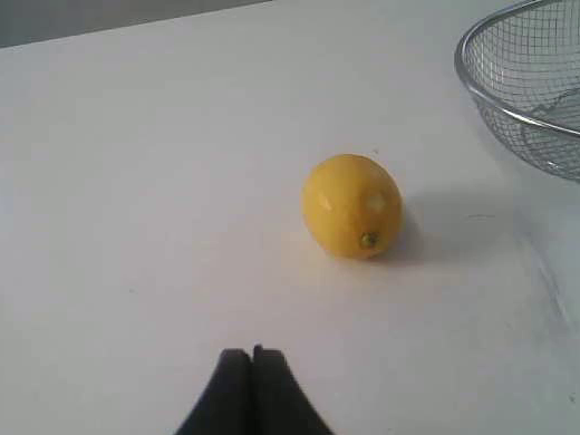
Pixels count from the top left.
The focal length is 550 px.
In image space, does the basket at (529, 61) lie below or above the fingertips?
Above
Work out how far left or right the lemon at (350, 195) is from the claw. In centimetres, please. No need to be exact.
Right by 5 cm
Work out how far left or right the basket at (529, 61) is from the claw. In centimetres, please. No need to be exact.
Right by 21 cm
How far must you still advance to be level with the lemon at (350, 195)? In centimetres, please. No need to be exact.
About 17 cm
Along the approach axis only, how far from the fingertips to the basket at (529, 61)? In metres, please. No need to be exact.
About 0.33 m
